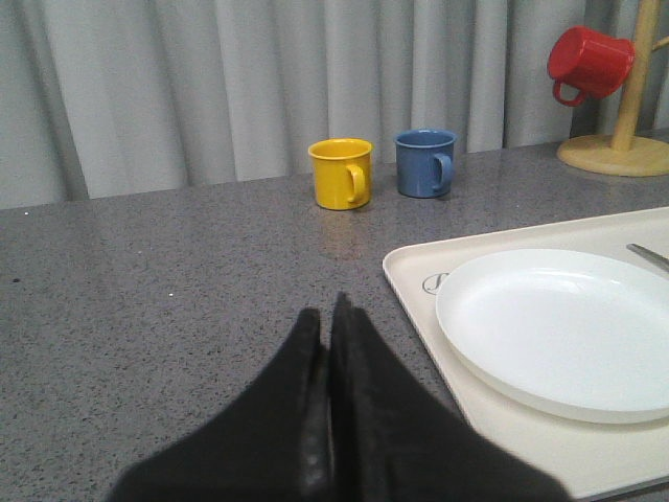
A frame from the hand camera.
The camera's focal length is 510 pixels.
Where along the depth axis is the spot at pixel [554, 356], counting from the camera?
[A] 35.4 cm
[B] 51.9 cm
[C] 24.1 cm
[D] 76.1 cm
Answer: A
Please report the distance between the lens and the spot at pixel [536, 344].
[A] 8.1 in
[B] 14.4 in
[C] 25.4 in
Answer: B
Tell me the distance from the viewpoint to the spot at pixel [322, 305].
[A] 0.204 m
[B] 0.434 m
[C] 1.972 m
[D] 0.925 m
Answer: B
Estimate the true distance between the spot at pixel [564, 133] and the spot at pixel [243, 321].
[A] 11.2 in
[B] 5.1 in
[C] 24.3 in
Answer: C
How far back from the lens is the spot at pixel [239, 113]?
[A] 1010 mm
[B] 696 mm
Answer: B
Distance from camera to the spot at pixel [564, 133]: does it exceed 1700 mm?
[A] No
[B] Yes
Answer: A
